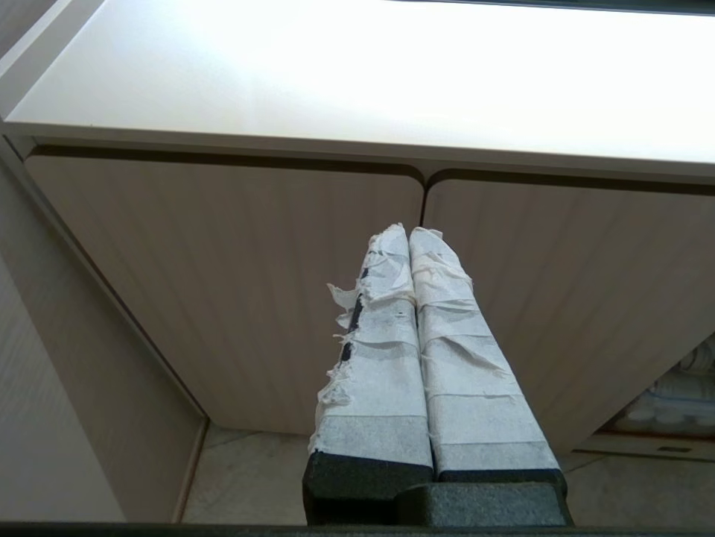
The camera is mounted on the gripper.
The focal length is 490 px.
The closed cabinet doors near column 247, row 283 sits 25.8 inches from the camera.
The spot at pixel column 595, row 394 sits 33.0 inches from the camera.
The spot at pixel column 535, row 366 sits 30.6 inches from the camera.
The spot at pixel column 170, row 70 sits 20.1 inches from the camera.
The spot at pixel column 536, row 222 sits 19.9 inches from the camera.
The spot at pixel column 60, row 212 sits 22.3 inches from the camera.
